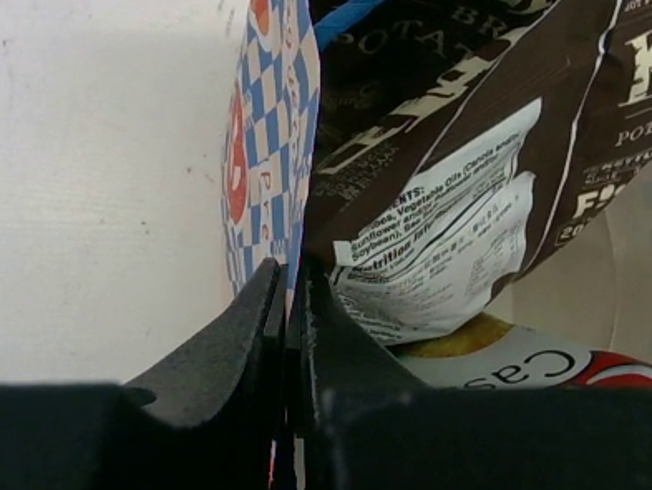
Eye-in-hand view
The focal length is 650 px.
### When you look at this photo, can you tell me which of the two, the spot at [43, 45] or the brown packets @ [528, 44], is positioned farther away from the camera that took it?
Probably the spot at [43, 45].

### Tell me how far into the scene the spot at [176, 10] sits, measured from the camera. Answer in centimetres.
About 37.0 centimetres from the camera.

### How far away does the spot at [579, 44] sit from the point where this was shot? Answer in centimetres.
Somewhere near 14.9 centimetres.

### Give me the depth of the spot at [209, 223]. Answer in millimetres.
Depth: 367 millimetres.

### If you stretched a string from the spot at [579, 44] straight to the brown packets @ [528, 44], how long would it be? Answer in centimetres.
The distance is about 1.4 centimetres.

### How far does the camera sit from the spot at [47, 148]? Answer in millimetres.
The spot at [47, 148] sits about 353 millimetres away.

